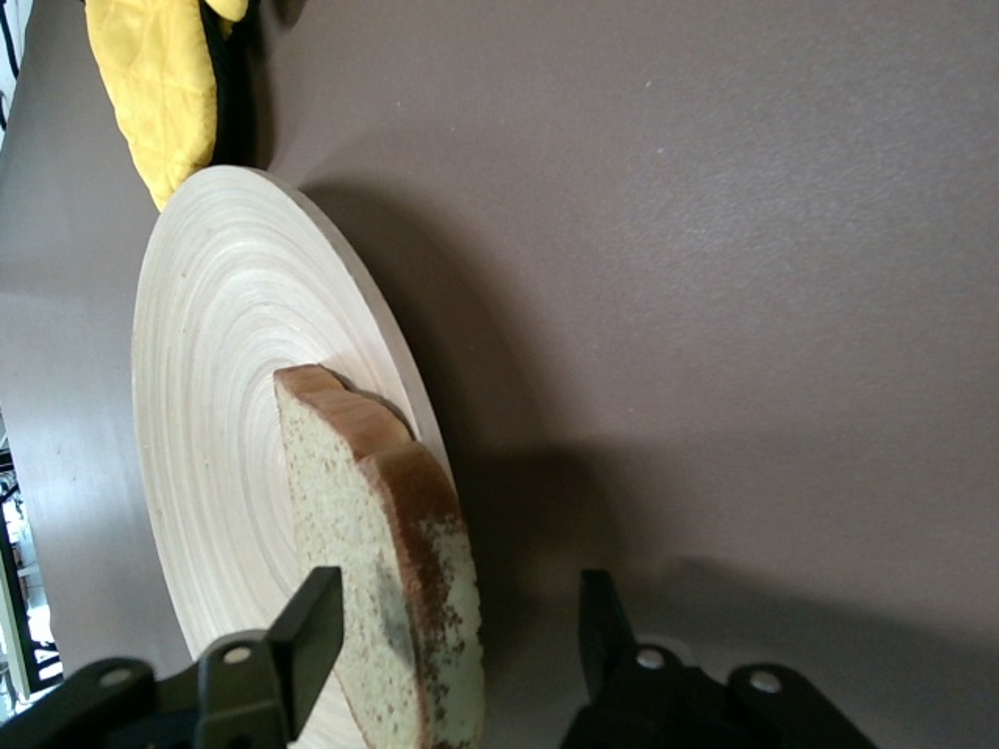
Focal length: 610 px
**How far do I need to slide sideways to line up with the plate at (x=220, y=389)? Round it. Don't use digits.**
fourteen centimetres to the left

**Left/right offset of the bread at (x=383, y=548) with respect to the end effector? Round it. Don't use digits.**
two centimetres to the left

**What's the approach-axis offset to the plate at (x=220, y=389) from the fingertips? Round it. Don't use digits.**
seventeen centimetres

**The plate at (x=220, y=389) relative to the end effector axis, up/down, as seen from the wrist camera? Round it. Don't use digits.**
three centimetres up

**Distance of the bread at (x=383, y=548) from the lens? Round it. Don't use digits.**
fifteen centimetres

